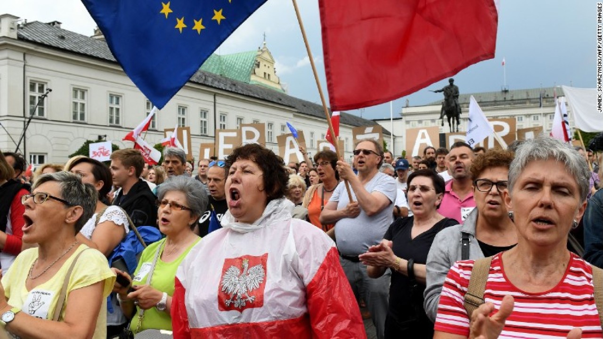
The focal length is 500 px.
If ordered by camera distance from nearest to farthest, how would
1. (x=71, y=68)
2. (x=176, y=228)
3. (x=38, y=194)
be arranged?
(x=38, y=194)
(x=176, y=228)
(x=71, y=68)

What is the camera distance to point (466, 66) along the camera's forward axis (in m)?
3.35

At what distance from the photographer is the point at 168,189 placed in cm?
371

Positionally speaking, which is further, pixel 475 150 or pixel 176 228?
pixel 475 150

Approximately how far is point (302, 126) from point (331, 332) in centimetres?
5581

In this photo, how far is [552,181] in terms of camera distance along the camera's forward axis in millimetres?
1741

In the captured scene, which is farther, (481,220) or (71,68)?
(71,68)

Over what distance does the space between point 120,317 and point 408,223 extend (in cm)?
219

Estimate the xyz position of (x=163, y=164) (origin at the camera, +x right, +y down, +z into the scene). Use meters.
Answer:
(-1.90, -0.07, 6.82)

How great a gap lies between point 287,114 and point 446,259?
2072 inches

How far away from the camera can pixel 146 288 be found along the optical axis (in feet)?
10.0

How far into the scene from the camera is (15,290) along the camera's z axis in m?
2.71

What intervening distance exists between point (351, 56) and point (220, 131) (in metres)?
9.20

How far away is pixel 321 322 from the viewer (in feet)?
7.63

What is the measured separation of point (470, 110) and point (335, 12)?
5.79m

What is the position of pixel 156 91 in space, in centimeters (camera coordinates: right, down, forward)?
(-108, -59, 371)

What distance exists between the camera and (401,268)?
127 inches

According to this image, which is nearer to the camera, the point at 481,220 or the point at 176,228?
the point at 481,220

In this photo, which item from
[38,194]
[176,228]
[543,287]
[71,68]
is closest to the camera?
[543,287]

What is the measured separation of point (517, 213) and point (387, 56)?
76.1 inches

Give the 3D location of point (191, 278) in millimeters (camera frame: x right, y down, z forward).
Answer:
(-560, 556, 2533)

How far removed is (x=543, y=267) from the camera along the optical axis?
1748mm

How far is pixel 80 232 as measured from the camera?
357 cm
